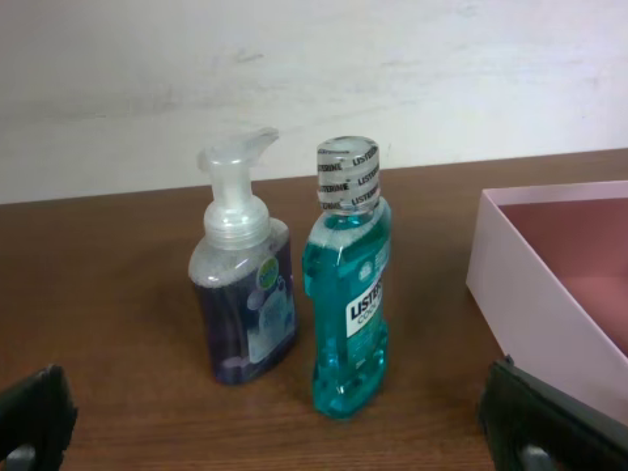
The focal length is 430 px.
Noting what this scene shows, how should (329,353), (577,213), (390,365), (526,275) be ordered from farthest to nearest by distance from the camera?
(577,213) → (390,365) → (526,275) → (329,353)

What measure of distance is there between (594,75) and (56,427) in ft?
2.316

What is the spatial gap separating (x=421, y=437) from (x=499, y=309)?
0.114 meters

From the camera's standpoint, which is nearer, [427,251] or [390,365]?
[390,365]

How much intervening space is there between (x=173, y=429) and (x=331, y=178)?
0.197 m

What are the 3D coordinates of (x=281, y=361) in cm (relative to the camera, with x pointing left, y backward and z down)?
(2.5, -32.2, 9.6)

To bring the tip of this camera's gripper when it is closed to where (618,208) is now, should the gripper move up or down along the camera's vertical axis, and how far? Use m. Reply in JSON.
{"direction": "up", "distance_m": 0.055}

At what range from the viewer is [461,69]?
57.1cm

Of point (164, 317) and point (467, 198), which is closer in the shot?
point (164, 317)

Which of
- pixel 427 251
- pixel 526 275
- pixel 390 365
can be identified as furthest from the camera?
pixel 427 251

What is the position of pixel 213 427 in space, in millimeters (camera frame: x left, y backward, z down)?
(66, -274, 126)

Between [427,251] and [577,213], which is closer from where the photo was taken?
[577,213]

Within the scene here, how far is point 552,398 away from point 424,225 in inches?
16.34

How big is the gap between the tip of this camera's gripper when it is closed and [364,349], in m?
0.172

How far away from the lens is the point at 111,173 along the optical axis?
1.974 feet

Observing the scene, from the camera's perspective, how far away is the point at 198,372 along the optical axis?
0.315 m

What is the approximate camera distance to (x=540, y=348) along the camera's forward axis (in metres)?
0.264

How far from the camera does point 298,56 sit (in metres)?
0.546

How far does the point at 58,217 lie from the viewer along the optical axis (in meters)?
0.555

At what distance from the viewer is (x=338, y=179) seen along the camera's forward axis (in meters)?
0.207

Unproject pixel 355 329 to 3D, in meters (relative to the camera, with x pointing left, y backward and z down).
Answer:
(-0.022, -0.241, 0.052)

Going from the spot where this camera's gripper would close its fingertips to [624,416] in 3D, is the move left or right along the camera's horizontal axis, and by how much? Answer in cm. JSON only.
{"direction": "right", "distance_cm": 14.3}

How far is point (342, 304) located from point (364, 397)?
0.087 m

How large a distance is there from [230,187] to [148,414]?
170 mm

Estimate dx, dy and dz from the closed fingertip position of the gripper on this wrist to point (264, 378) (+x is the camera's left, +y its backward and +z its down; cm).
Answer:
(2.7, -21.2, 7.0)

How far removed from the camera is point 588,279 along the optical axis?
389 millimetres

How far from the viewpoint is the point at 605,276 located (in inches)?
15.39
